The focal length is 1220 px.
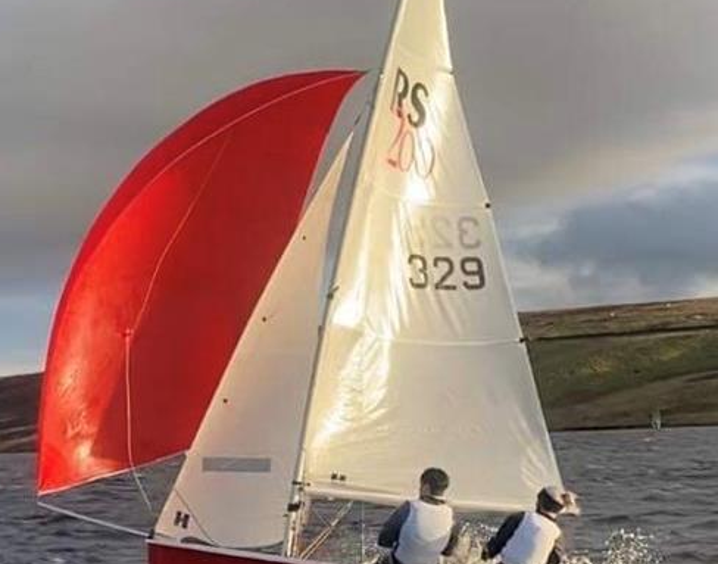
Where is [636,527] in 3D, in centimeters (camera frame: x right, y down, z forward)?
(836, 742, 3772)

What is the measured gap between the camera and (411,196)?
20.4 m

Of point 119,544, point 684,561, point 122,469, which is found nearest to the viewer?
point 122,469

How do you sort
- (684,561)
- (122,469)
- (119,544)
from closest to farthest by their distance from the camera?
(122,469) → (684,561) → (119,544)

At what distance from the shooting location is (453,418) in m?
20.2

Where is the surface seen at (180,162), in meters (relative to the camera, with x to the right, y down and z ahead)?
(-2.93, -1.95, 19.87)

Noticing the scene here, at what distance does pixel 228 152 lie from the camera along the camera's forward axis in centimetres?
2022

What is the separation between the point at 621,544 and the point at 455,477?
1534cm

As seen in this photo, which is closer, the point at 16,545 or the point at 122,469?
the point at 122,469

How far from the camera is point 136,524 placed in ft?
154

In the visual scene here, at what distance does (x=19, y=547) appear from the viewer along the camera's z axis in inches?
1468

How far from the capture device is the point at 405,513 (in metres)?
18.6

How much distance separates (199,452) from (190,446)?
277 millimetres

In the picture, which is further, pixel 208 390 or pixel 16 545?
pixel 16 545

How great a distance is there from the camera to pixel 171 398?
64.7 feet

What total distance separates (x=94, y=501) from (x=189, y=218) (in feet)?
136

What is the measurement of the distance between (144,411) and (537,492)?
6536 millimetres

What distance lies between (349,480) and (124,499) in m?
42.7

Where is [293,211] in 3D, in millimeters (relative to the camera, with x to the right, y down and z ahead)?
(-1116, -1203, 20779)

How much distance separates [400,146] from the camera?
66.3 feet

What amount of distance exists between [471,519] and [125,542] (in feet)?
43.2

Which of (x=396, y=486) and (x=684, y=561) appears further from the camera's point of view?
(x=684, y=561)

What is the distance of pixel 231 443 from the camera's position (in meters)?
19.6
